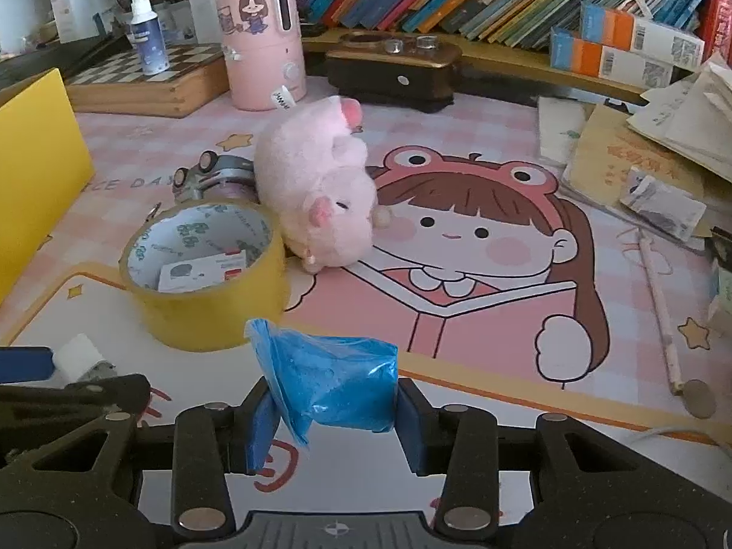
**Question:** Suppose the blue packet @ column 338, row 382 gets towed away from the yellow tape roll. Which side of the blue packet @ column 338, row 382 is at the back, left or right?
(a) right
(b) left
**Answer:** (b) left

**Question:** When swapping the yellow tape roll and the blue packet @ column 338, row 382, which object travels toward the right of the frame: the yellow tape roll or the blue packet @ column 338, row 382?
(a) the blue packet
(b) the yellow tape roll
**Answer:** (b) the yellow tape roll

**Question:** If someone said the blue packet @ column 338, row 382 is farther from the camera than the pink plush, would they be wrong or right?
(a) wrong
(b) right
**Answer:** (a) wrong

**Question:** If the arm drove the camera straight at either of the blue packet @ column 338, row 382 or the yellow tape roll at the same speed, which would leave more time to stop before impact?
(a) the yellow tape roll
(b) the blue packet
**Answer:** (a) the yellow tape roll

